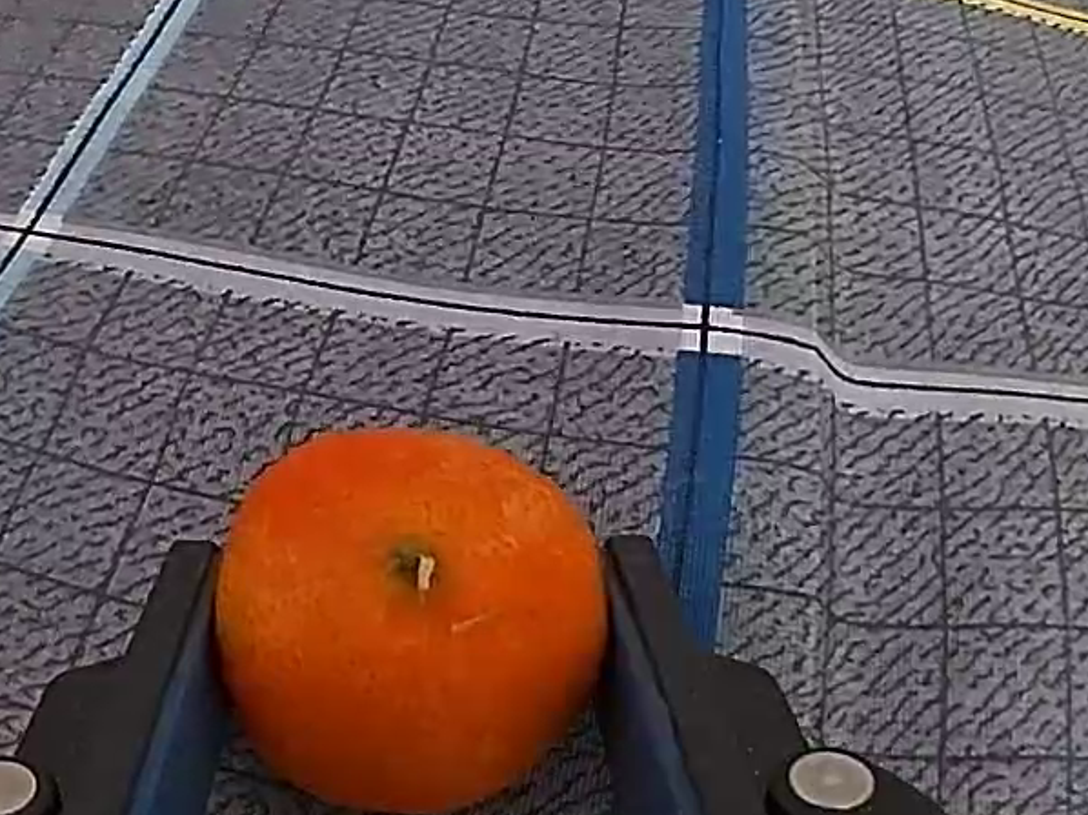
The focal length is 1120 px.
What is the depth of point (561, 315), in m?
0.155
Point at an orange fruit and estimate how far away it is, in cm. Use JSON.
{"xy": [404, 583], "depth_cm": 9.4}
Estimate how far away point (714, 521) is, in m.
0.132
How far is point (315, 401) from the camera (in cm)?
14.6
